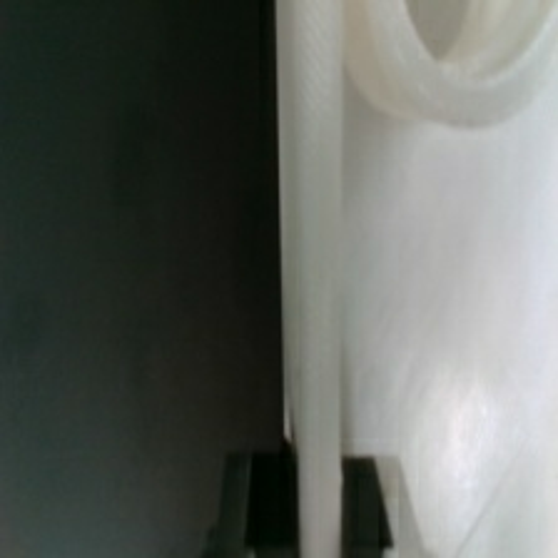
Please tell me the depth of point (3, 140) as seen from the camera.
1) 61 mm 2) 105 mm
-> 2
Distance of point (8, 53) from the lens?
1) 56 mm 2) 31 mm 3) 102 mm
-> 3
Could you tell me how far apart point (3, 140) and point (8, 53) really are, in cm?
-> 1.3 cm
